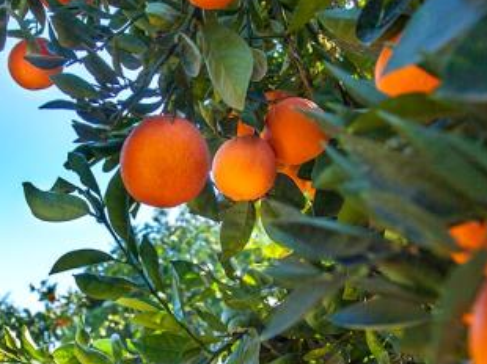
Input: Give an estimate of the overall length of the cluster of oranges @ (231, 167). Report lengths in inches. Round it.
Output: 7
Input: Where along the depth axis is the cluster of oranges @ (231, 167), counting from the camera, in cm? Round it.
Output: 112
